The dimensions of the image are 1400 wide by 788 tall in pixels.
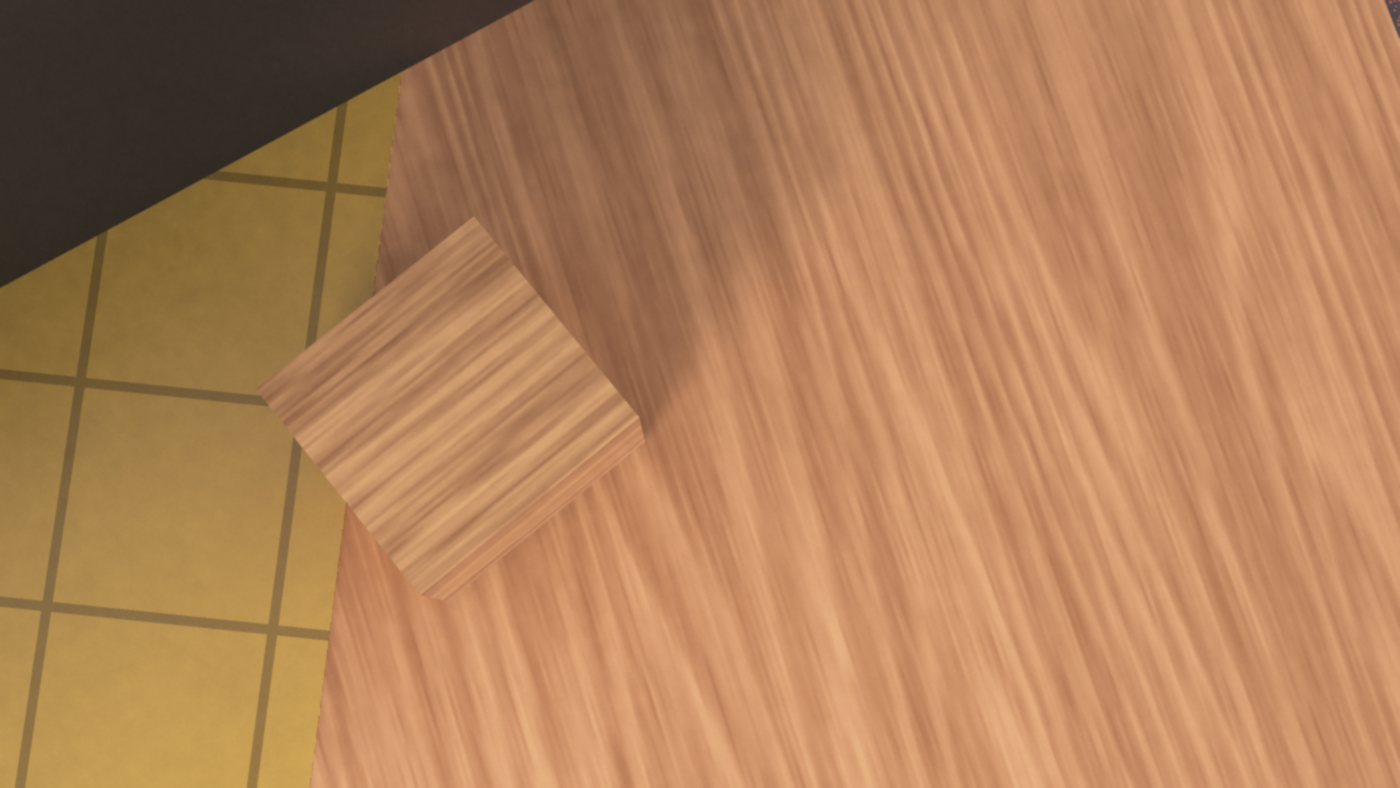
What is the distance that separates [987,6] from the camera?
1.262 feet

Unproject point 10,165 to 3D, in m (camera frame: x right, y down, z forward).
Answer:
(-0.119, -0.039, 0.326)

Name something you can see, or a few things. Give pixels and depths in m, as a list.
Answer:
- block [454,413]: 0.334 m

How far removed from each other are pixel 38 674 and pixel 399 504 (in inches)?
3.53

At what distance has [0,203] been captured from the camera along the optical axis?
1.110 ft

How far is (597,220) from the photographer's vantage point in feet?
1.24

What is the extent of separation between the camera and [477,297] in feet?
1.10

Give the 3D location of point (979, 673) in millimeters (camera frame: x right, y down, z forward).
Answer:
(54, 54, 366)

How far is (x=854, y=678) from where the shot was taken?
36.6cm

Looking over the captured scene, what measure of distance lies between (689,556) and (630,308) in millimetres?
51

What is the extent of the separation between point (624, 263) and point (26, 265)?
118 mm

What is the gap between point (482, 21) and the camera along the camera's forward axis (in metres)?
0.38

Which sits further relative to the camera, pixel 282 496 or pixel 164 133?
pixel 282 496

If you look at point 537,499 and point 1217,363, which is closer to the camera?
point 537,499

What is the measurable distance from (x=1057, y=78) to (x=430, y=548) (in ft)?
0.52

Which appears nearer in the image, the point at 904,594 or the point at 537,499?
the point at 537,499

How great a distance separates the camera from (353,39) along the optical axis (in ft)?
1.16

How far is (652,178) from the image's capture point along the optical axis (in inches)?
14.94
